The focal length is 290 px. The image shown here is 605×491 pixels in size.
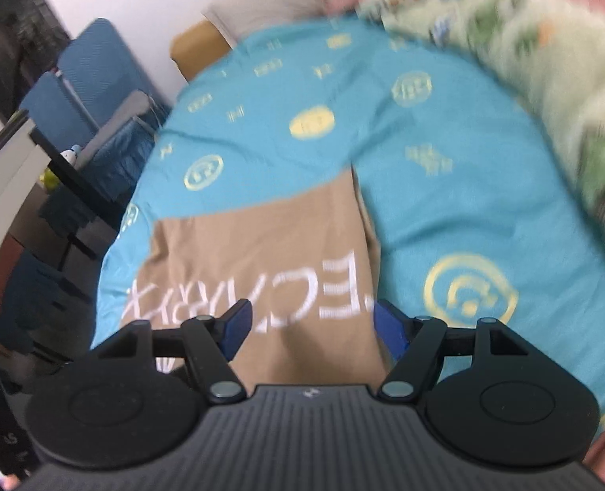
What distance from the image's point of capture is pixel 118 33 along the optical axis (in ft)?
2.792

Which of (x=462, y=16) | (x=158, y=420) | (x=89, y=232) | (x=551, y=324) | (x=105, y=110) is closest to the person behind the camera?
(x=158, y=420)

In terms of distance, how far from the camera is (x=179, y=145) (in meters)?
0.552

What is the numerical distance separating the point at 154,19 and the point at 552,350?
1.491 m

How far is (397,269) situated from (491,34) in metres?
0.382

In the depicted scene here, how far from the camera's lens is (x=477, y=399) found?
0.157 ft

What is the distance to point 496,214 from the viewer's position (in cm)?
23.0

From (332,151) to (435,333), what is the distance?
299mm

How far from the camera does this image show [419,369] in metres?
0.064

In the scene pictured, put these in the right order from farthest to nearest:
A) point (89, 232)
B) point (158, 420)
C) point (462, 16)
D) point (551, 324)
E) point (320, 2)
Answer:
point (89, 232)
point (320, 2)
point (462, 16)
point (551, 324)
point (158, 420)

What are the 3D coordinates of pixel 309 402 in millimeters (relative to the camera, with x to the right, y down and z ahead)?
(1, 32, 54)

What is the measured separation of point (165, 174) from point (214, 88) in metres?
0.353

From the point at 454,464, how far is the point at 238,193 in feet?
1.195

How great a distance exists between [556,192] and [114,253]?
62.0 cm

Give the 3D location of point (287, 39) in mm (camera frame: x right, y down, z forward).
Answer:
(-51, -616, 724)

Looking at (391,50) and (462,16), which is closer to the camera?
(462,16)

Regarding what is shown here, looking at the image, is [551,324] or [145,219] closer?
[551,324]

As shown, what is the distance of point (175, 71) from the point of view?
106.3 centimetres

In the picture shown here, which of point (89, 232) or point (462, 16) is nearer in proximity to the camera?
point (462, 16)

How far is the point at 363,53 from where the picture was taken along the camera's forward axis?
528 millimetres

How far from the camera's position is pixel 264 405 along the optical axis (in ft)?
0.174

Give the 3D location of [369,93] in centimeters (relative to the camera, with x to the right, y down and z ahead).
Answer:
(10.6, -24.2, 41.7)

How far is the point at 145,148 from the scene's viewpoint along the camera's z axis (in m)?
0.939
